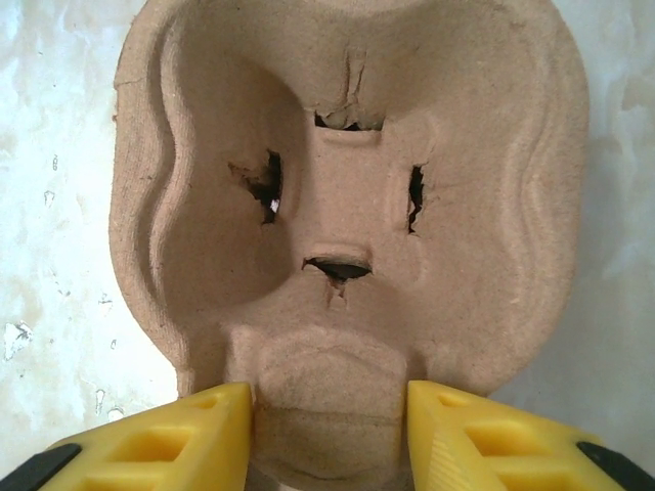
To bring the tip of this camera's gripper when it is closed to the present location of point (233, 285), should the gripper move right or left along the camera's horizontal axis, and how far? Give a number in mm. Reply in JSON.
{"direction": "left", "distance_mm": 26}

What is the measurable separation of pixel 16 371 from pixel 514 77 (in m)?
0.22

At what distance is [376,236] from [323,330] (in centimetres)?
4.6

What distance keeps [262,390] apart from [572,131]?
3.49 inches

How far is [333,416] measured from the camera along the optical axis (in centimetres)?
8.7

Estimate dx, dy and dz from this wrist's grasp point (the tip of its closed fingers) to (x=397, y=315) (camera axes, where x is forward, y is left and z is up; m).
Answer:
(0.012, -0.018, 0.018)

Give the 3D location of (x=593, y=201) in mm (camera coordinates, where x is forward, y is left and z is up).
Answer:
(164, -109, 20)

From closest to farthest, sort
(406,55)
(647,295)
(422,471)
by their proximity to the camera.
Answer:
(422,471), (406,55), (647,295)

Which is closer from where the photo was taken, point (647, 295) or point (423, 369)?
point (423, 369)

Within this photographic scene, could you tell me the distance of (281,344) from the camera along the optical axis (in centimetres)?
8.9

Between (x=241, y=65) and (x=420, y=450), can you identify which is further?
(x=241, y=65)

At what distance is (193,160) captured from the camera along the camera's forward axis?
0.09 meters

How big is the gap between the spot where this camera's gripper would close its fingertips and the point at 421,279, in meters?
0.04

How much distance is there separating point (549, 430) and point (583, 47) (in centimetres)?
16.6

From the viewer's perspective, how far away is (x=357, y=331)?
91 mm

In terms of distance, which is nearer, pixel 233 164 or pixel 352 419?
pixel 352 419

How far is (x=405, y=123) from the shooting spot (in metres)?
0.12

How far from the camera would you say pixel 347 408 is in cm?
8.7

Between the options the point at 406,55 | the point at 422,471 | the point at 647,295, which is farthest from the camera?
the point at 647,295

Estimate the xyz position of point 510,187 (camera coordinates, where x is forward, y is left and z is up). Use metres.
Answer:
(0.092, -0.042, 0.014)

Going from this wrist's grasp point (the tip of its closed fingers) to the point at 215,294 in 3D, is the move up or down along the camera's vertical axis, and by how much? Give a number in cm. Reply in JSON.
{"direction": "up", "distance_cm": 2.4}

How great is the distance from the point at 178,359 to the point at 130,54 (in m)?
0.07

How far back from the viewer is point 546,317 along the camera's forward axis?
0.289 ft

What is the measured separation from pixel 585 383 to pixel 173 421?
162mm

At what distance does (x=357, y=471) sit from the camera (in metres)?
0.09

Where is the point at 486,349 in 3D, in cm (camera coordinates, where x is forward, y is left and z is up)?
(9.2, -3.6, -2.3)

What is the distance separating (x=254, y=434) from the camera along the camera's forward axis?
91 mm
